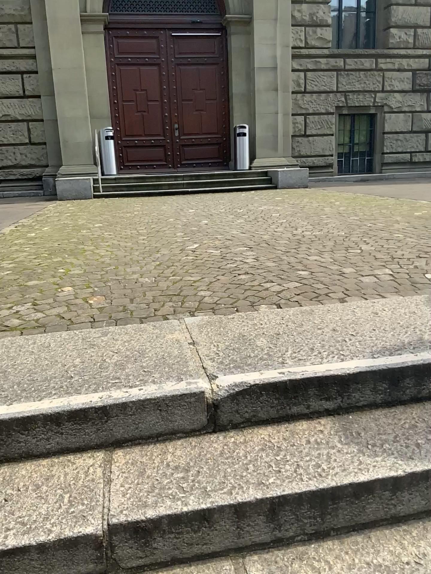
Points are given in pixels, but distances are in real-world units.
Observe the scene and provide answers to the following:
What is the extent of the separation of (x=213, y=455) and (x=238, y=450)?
8cm

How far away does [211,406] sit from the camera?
1.47 m

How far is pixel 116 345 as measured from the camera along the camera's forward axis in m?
1.90

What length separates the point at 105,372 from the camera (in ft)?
5.46

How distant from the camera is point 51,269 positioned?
331cm

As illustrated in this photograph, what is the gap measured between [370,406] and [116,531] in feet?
2.89

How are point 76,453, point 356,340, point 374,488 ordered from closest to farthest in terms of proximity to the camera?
point 374,488 < point 76,453 < point 356,340

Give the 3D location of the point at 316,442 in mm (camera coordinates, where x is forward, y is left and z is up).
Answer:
(1442, -308, -487)

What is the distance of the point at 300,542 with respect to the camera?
1.23 m

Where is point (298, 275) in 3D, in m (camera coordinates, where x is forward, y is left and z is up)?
(2.89, -0.51, 0.03)

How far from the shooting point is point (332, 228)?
14.4ft

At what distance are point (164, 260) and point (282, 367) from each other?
1.98m

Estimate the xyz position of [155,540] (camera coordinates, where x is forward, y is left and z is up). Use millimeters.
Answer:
(1146, 143, -624)

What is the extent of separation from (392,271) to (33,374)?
2.09 meters

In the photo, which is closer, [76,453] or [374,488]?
[374,488]

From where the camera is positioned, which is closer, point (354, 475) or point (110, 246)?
point (354, 475)

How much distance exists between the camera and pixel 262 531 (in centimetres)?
119

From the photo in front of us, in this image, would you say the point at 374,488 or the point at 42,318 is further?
the point at 42,318

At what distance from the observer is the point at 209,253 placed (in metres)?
3.62

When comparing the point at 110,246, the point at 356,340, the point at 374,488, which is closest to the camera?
the point at 374,488

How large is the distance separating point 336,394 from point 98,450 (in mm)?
761

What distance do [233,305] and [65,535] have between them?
1398mm

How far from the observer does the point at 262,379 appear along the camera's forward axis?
152 cm
